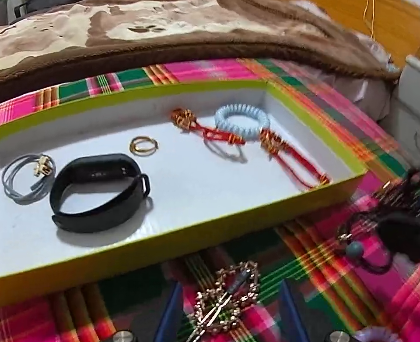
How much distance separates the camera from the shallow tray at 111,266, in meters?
About 0.123 metres from the camera.
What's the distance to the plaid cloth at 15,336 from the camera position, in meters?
It's about 0.095 metres away.
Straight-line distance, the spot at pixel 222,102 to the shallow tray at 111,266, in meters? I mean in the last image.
roughly 0.194 metres
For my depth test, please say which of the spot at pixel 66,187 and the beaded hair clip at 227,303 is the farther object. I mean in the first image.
The spot at pixel 66,187 lies farther out.
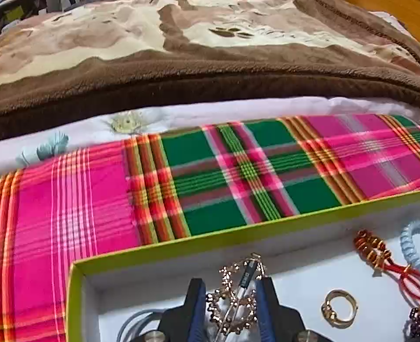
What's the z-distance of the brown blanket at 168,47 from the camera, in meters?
Depth: 0.544 metres.
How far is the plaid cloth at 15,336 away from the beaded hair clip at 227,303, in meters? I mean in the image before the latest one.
Looks like 0.122 metres.
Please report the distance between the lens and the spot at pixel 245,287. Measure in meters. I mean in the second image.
Estimated at 0.124 metres.
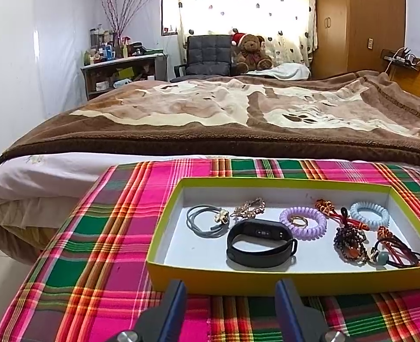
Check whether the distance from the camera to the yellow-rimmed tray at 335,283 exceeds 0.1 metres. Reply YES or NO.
YES.
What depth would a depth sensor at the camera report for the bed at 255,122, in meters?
Approximately 0.826 metres.
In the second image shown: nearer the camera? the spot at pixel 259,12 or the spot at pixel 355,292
The closer one is the spot at pixel 355,292.
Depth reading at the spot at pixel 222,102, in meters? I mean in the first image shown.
Its depth is about 0.266 metres.
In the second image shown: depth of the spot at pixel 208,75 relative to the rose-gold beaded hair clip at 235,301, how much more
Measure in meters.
It's 0.236 metres deeper.
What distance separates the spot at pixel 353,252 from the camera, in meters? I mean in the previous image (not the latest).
It's 0.152 metres away.
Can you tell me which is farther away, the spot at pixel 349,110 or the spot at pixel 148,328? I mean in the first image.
The spot at pixel 349,110, it's more distant.
